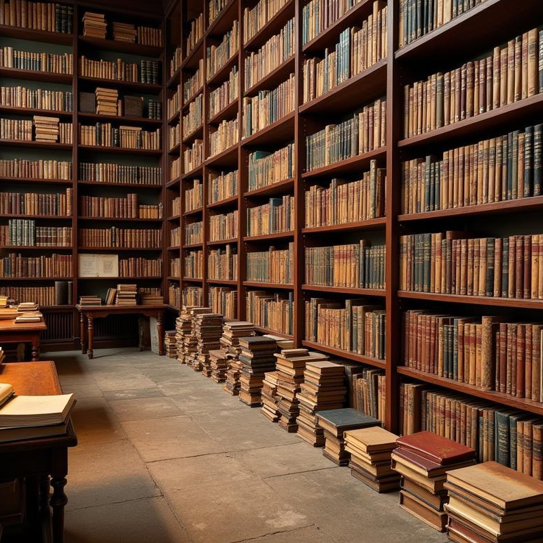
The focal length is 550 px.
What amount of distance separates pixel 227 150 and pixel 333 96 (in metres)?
1.90

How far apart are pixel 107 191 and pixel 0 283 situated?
69.7 inches

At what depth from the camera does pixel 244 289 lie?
197 inches

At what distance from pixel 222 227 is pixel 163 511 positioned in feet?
11.2

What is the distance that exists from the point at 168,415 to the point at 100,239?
388 cm

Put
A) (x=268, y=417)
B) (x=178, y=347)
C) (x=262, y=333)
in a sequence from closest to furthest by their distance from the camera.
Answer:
(x=268, y=417) → (x=262, y=333) → (x=178, y=347)

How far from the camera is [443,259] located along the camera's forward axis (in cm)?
254

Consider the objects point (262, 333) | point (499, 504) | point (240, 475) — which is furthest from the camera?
point (262, 333)

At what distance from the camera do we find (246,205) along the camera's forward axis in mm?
4948

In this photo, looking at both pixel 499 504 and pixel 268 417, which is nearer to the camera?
pixel 499 504

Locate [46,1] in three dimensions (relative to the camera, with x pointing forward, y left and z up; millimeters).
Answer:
(6781, 2802, 3364)

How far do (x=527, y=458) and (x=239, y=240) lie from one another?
3.21 m

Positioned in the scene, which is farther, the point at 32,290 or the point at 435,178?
the point at 32,290

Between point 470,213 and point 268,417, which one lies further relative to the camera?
point 268,417

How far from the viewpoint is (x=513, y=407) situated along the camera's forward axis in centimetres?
222

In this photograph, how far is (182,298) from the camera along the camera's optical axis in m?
6.56

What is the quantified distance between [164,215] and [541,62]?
5.96 metres

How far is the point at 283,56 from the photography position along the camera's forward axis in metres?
4.09

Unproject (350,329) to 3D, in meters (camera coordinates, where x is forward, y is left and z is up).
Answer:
(3.27, -0.46, -0.34)

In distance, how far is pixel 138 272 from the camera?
741 centimetres

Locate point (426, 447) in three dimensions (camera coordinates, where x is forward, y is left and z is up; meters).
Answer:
(2.35, -0.65, -0.74)

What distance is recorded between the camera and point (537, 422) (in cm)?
212

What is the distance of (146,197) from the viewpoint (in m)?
7.67
